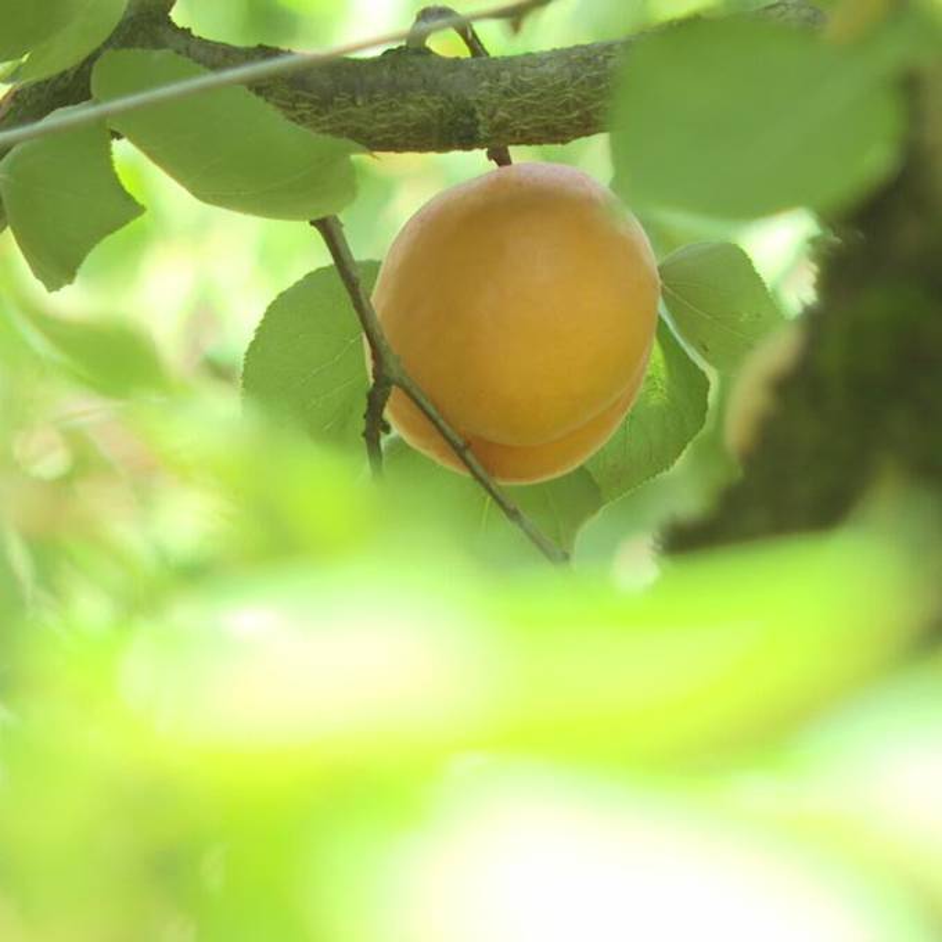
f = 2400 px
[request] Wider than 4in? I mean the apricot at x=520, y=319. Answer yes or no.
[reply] No
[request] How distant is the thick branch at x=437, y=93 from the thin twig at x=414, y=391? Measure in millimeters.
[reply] 58mm
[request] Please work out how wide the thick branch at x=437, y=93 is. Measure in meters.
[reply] 0.016m
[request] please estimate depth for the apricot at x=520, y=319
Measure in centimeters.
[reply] 37.5cm
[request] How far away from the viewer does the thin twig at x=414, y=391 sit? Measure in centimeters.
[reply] 37.9cm
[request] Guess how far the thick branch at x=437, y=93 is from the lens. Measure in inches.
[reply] 16.0in
